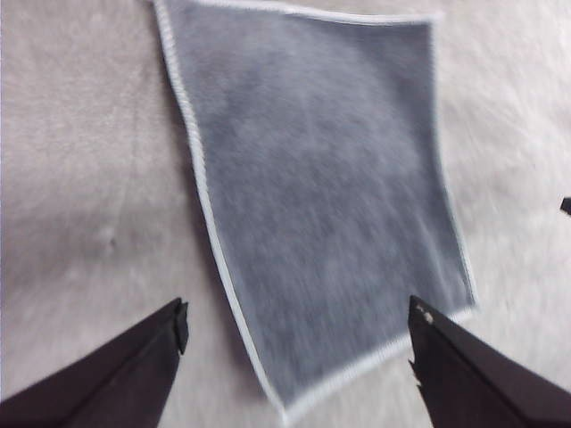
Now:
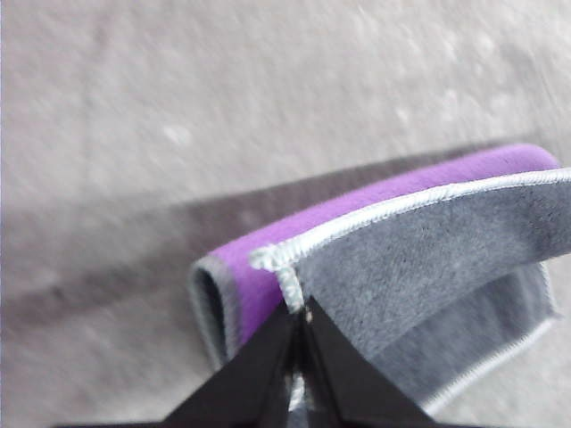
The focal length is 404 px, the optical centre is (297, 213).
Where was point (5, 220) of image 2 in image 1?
[82, 191]
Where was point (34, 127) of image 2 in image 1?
[103, 132]
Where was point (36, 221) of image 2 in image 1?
[101, 193]
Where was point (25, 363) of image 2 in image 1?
[89, 286]
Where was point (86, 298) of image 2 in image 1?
[130, 248]
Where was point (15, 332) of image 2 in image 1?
[84, 264]
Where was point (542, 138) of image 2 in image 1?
[463, 171]
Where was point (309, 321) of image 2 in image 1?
on the gripper
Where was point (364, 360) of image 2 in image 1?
on the gripper
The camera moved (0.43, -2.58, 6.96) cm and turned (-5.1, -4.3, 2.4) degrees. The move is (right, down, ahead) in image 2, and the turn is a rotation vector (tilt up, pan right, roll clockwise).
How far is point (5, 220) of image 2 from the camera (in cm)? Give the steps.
In image 1: (82, 191)
Lens distortion: small
Corrected for the turn = (82, 191) rotated by (5.1, 4.3, -2.4) degrees = (117, 164)
Parallax in x = 117 - 5 = 112 px
Pixels from centre = 117 - 297 = -180 px
Depth = (focal length · move right - pixels from centre · move ahead) / parallax = (404 · 0.43 - (-180) · 6.96) / 112 = (173.72 - (-1252.8)) / 112 = 1426.52 / 112 = 12.7 cm
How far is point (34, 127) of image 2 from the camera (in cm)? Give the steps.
In image 1: (103, 132)
Lens distortion: small
Corrected for the turn = (103, 132) rotated by (5.1, 4.3, -2.4) degrees = (132, 105)
Parallax in x = 132 - 34 = 98 px
Pixels from centre = 132 - 297 = -165 px
Depth = (focal length · move right - pixels from centre · move ahead) / parallax = (404 · 0.43 - (-165) · 6.96) / 98 = (173.72 - (-1148.4)) / 98 = 1322.12 / 98 = 13.5 cm
